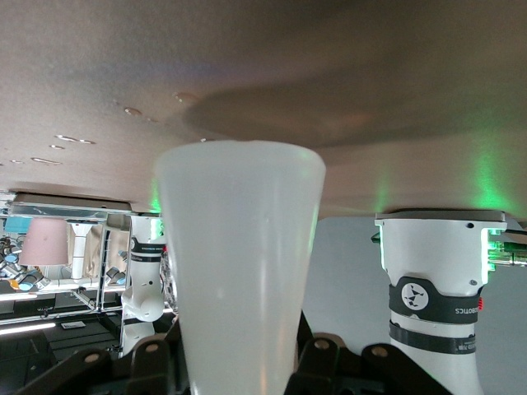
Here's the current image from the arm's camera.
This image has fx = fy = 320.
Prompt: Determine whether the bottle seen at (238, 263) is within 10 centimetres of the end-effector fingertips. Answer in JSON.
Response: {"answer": true}

